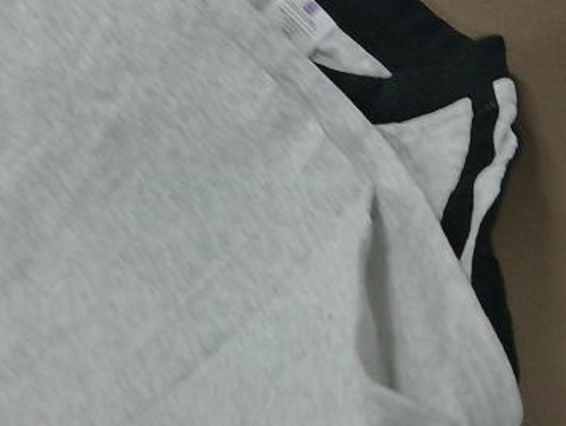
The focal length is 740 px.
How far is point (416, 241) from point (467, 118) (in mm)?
52

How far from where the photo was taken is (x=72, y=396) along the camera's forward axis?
33.8 cm

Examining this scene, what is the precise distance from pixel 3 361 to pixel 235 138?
147 mm

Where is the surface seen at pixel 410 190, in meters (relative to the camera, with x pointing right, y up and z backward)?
(0.048, 0.008, -0.276)

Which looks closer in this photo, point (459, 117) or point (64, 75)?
point (459, 117)

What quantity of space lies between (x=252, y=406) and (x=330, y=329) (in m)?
0.048

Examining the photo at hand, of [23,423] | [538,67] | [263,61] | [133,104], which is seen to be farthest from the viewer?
[23,423]

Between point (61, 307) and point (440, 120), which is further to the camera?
point (61, 307)

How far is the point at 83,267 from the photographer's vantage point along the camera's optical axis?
0.333 meters

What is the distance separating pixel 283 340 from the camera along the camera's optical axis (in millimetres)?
298

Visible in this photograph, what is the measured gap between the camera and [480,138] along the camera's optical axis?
27.4cm

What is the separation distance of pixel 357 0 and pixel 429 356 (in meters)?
0.141

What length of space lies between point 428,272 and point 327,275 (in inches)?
1.68

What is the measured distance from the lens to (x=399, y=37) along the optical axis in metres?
0.286

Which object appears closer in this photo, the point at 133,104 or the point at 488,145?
the point at 488,145

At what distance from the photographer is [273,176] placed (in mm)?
302

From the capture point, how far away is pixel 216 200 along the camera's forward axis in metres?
0.310

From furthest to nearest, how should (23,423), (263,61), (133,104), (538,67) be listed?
(23,423)
(133,104)
(263,61)
(538,67)

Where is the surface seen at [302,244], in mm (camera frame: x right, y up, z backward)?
(8, -13, -297)

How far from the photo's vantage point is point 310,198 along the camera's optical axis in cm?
29.6

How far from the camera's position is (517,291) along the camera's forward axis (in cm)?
28.0

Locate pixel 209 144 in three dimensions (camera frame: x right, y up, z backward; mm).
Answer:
(-30, 29, -310)

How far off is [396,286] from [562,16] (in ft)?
0.395
